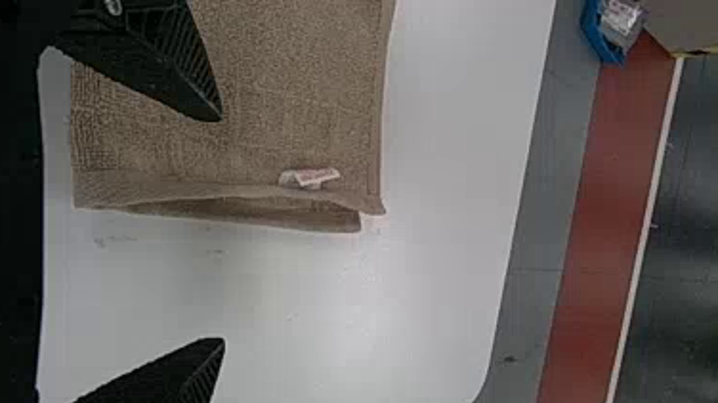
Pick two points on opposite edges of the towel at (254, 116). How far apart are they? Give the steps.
Physical span ≈ 17.3 cm
Endpoints: (71, 116), (380, 116)
Apparent span = 380 − 71 = 309 px
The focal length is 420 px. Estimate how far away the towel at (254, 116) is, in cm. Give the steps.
Distance = focal length × physical span ÷ apparent span = 420 × 17.3 ÷ 309 = 23.5 cm
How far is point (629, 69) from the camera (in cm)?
214.7
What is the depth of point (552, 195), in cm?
187.7
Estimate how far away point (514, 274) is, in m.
1.786
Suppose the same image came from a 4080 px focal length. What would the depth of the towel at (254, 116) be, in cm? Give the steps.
Distance = focal length × physical span ÷ apparent span = 4080 × 17.3 ÷ 309 = 228.4 cm
